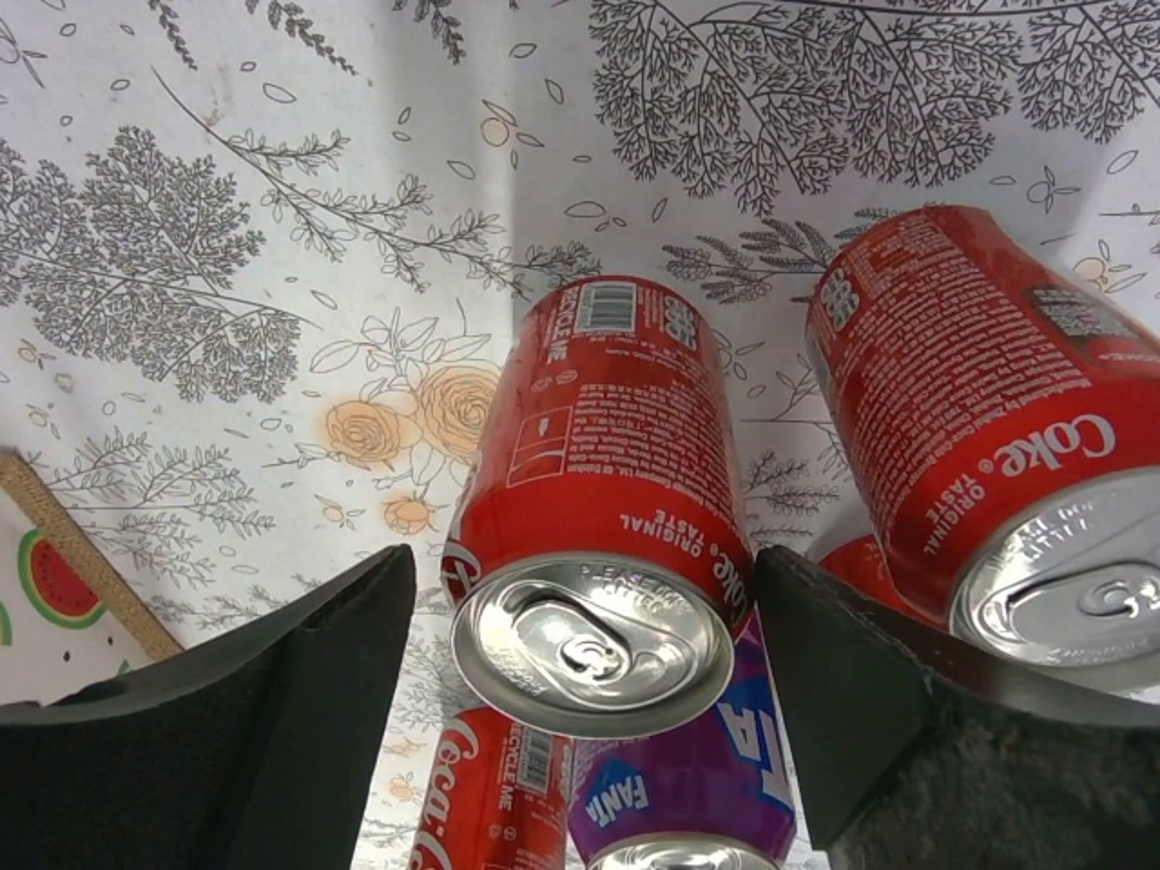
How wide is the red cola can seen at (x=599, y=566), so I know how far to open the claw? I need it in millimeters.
59 mm or so.
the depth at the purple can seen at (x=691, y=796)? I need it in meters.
Estimated at 0.181 m.
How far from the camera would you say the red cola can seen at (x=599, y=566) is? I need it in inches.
The camera is 4.8 in from the red cola can seen at (x=599, y=566).
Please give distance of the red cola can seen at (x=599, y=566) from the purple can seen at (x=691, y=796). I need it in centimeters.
They're about 9.4 cm apart.
